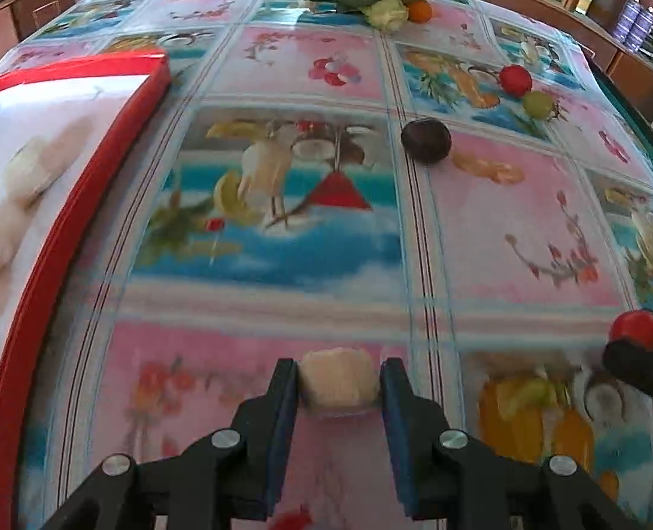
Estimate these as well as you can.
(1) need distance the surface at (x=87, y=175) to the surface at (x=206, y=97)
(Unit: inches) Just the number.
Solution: 4.4
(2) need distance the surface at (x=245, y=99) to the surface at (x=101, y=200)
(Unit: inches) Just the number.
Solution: 4.4
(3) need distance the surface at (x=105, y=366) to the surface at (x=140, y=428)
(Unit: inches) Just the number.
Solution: 1.2
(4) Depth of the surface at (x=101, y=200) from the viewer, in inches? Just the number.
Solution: 6.5
